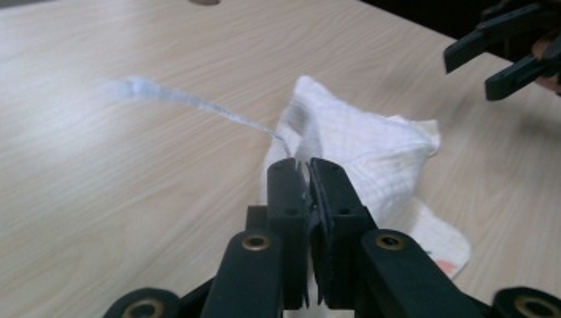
Q: Depth of point (174,19) from the viewer?
A: Around 44.0 centimeters.
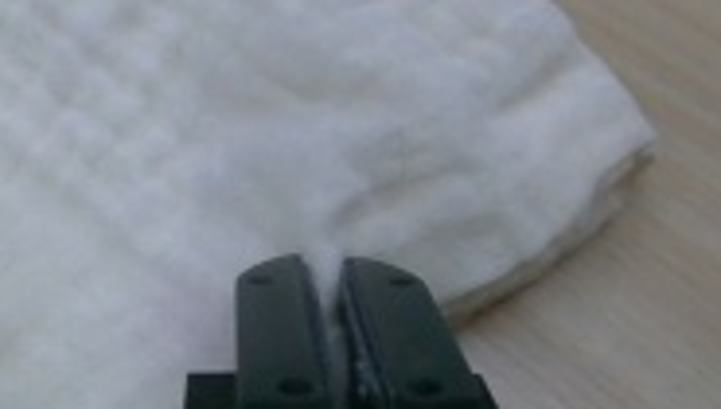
Q: Depth of point (150,340) from the viewer?
A: Around 9.8 centimeters.
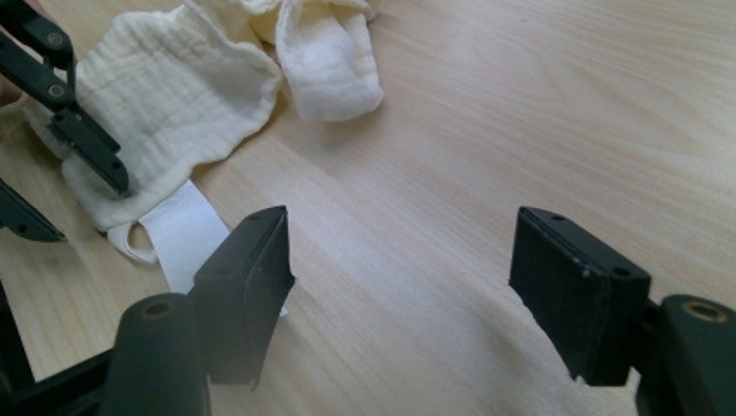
Q: Depth of point (507,319) from the viewer?
A: Around 12.5 centimeters.
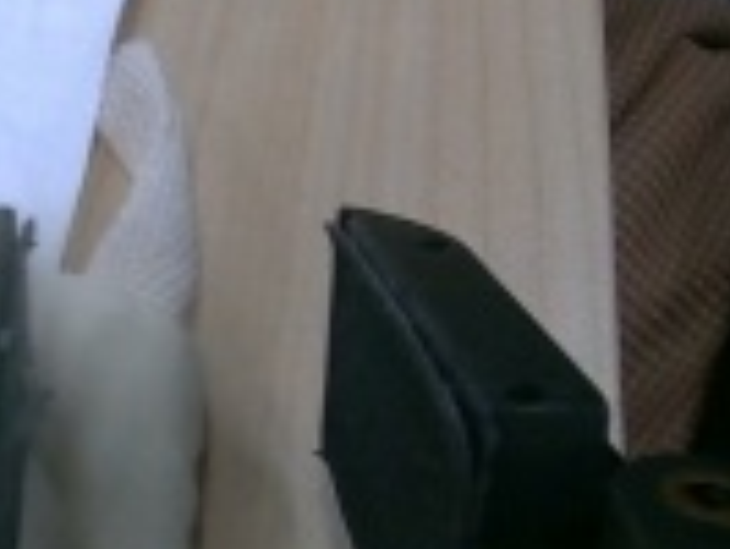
Q: Depth of point (518,540) from the viewer?
A: Around 7.5 centimeters.
